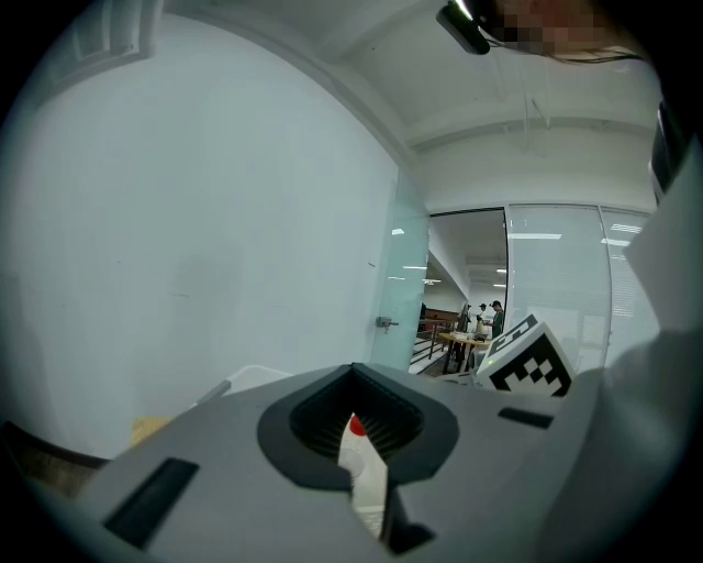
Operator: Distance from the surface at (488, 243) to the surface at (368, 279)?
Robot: It comes to 3586mm.
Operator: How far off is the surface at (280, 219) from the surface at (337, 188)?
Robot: I'd say 444mm.
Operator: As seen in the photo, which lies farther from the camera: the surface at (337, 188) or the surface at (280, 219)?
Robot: The surface at (337, 188) sits farther back.
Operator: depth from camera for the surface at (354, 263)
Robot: The depth is 1107mm.
